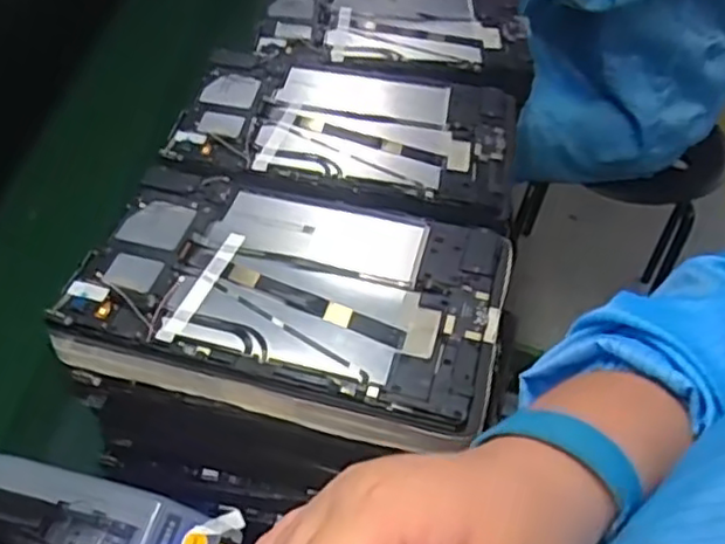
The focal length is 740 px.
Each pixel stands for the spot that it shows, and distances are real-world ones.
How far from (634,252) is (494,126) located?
1263 mm

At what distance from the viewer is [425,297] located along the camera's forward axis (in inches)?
16.90

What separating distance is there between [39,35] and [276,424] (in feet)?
4.601

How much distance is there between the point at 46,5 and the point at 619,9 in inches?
43.85

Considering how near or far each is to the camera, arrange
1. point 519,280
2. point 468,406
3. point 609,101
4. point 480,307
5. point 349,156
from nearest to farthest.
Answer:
point 468,406 < point 480,307 < point 349,156 < point 609,101 < point 519,280

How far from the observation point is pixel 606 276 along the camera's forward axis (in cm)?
175.4

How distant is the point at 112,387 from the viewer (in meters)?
0.404

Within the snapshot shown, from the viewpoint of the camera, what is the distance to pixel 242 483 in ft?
1.511

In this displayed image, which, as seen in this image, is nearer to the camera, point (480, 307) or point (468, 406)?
point (468, 406)

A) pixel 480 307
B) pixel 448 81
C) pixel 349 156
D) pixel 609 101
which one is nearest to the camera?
pixel 480 307

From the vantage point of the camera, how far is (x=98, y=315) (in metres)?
0.406

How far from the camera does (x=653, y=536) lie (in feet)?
0.728

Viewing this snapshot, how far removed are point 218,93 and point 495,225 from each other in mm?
237

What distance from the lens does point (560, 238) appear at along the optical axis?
5.782 feet

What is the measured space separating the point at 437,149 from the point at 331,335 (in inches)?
7.88

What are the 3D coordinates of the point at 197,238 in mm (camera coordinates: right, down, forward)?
(-103, -21, 450)

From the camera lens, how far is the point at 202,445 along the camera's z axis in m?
0.441

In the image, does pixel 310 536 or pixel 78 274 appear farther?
pixel 78 274

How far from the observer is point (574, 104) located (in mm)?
1183

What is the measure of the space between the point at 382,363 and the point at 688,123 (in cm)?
96.0

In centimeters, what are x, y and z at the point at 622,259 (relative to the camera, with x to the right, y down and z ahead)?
(58.1, -2.7, 173.8)

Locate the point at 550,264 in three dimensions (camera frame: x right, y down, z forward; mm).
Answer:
(432, -14, 1779)
